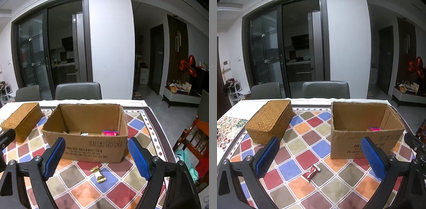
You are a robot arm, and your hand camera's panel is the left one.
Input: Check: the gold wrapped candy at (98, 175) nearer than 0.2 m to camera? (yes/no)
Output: no
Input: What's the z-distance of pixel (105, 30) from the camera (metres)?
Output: 1.06 m
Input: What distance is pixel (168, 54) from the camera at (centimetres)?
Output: 182 cm
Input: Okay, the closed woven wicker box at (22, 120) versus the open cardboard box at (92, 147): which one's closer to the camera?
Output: the open cardboard box
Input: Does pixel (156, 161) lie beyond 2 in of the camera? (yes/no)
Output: yes
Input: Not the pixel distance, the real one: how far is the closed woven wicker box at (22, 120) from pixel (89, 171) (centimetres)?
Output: 39 cm
